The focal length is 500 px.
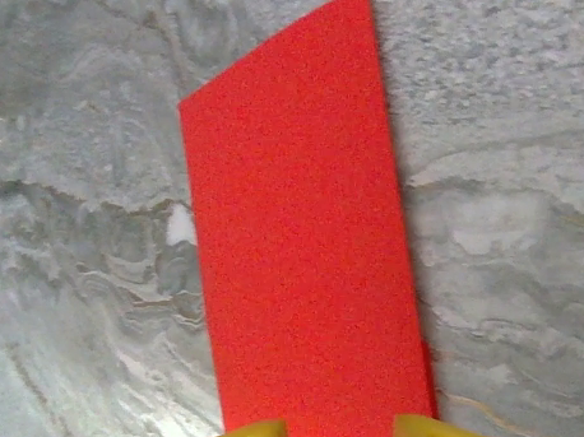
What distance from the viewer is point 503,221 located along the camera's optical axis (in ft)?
0.390

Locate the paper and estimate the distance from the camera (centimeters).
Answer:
(302, 240), 16.1 centimeters

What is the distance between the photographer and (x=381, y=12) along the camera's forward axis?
14.3 cm

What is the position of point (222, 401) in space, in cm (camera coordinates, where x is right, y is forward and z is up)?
(-2.7, 19.2, -7.2)

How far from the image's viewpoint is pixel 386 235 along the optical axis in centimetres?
14.0

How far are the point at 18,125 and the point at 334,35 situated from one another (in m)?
0.256

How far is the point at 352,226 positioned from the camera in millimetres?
147

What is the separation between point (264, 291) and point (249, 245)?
1.7 cm

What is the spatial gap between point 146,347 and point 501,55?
0.192m

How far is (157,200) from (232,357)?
0.259 feet

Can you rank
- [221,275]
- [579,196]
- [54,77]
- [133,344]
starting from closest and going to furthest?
[579,196], [221,275], [133,344], [54,77]

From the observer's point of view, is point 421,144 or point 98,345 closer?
point 421,144

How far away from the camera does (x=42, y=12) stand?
0.990ft

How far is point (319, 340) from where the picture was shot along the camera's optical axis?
15.6 cm

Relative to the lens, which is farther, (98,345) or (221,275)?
(98,345)

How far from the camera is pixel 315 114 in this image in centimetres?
15.7

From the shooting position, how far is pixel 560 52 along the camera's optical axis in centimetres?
11.0

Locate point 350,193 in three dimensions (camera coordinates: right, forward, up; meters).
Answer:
(0.017, 0.148, 0.007)
